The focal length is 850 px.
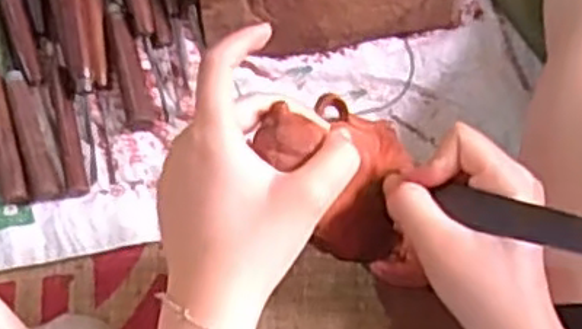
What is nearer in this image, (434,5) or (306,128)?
(306,128)

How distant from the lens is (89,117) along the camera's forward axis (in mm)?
675

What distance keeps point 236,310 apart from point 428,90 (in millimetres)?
348

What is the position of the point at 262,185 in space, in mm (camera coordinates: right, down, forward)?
(-13, 10, 391)

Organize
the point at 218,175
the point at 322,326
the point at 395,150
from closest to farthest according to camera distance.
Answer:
the point at 218,175
the point at 395,150
the point at 322,326

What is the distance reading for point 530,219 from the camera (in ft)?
1.314

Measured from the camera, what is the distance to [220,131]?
393 millimetres

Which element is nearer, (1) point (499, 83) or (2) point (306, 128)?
(2) point (306, 128)

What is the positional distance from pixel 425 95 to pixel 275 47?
126 millimetres

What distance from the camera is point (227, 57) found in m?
0.406

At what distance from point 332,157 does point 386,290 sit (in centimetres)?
27.4

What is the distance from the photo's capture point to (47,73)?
0.684 metres

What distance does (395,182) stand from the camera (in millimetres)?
444

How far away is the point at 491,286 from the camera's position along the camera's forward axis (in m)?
0.410

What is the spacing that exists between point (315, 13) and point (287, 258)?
32.8cm

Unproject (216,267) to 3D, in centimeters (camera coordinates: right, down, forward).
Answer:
(-3.4, 4.6, 38.3)

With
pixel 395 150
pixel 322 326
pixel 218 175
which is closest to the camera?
pixel 218 175

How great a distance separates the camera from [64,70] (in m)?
0.685

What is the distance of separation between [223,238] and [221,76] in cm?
7.7

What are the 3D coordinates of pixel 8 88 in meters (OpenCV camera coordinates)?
(-0.226, -0.061, 0.677)

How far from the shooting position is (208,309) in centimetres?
38.0

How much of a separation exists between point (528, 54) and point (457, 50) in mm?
56

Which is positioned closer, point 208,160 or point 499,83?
point 208,160
